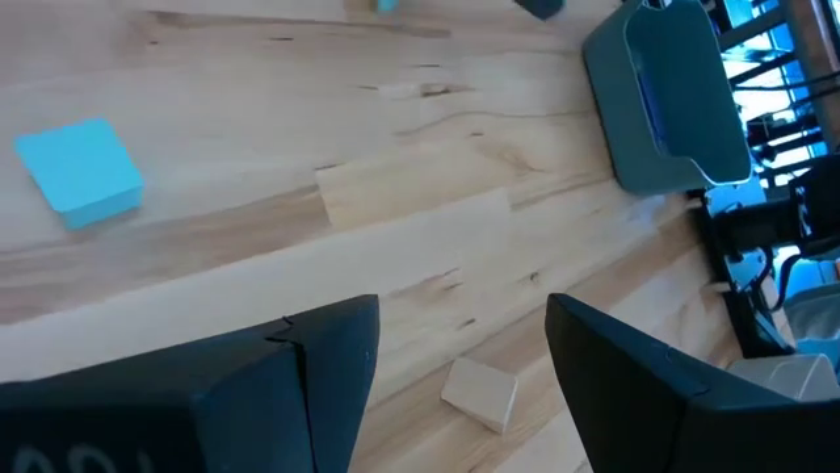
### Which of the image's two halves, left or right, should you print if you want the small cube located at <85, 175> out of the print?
right

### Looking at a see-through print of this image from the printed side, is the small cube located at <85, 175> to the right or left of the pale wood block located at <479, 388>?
left

